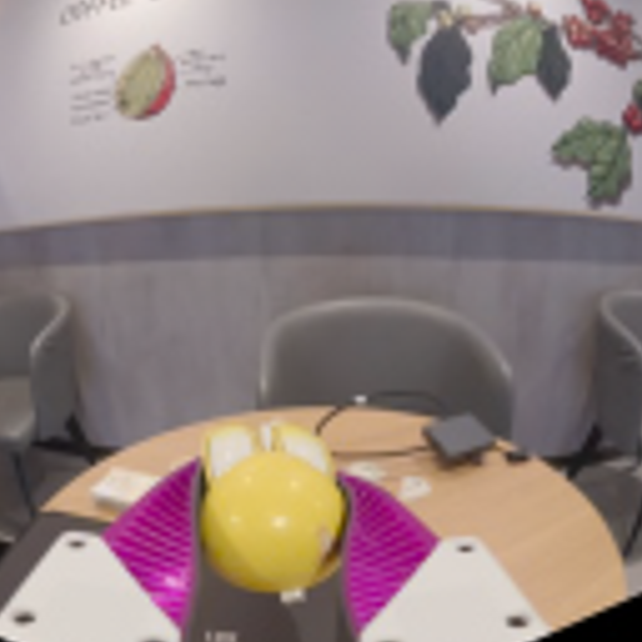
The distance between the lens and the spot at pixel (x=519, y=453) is 0.45 m.
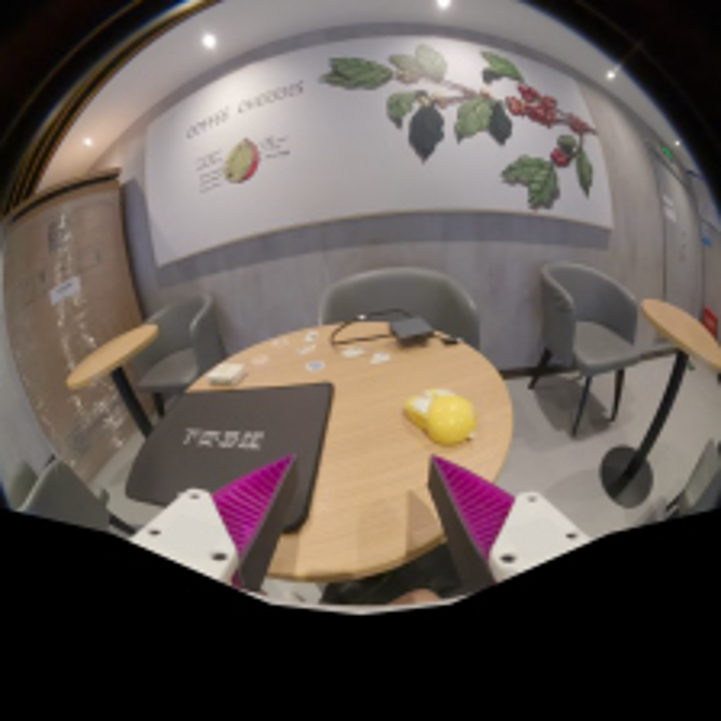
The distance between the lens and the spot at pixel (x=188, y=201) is 1.23 m.
